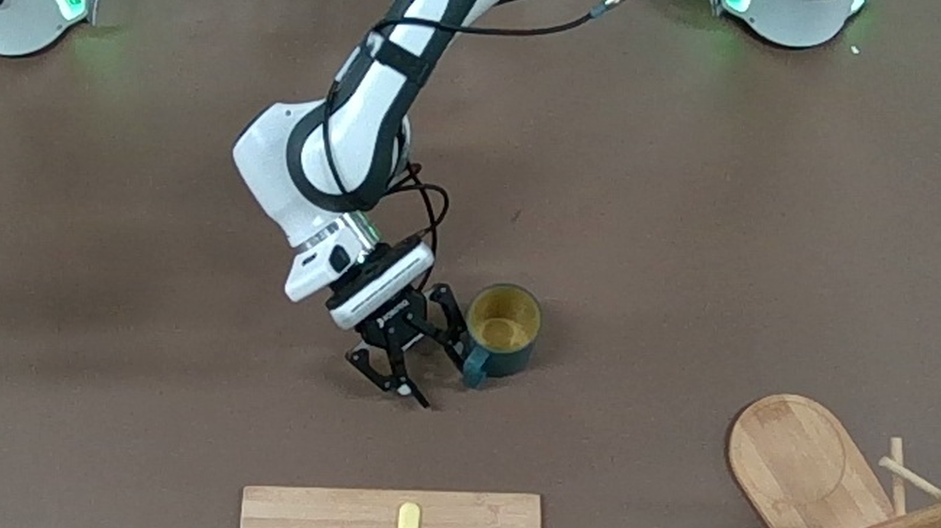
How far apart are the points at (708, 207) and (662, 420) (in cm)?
28.9
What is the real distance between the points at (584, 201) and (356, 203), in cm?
41.4
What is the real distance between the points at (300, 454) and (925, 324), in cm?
75.7
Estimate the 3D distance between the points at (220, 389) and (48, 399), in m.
0.20
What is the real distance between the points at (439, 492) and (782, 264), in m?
0.51
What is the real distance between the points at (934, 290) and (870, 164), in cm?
18.0
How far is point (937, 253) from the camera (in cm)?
117.0
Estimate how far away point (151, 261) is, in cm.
118.6
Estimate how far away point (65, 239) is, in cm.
119.7
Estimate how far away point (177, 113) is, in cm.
125.5
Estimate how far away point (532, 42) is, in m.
1.28
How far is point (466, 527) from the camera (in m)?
1.04
